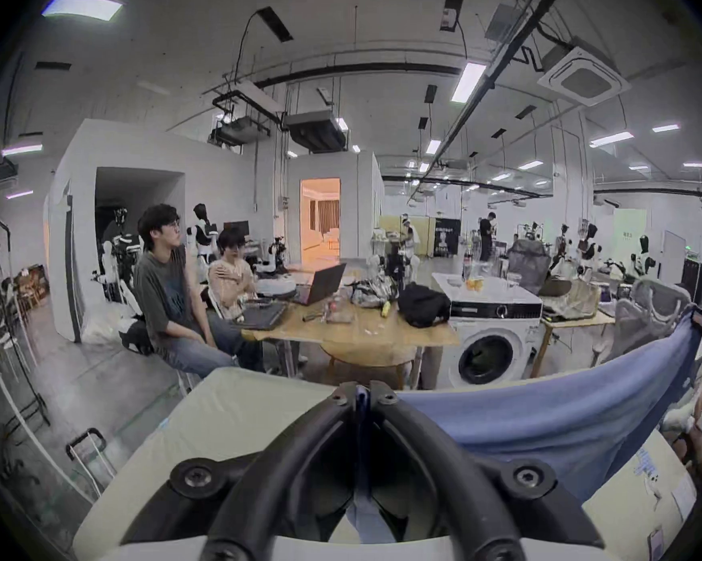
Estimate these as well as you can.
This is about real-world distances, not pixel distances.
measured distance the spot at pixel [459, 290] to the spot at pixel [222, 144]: 6.13 m
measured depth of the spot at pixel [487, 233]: 5.21 m
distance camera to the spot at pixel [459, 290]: 1.21 m
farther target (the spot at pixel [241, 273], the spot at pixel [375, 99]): the spot at pixel [375, 99]
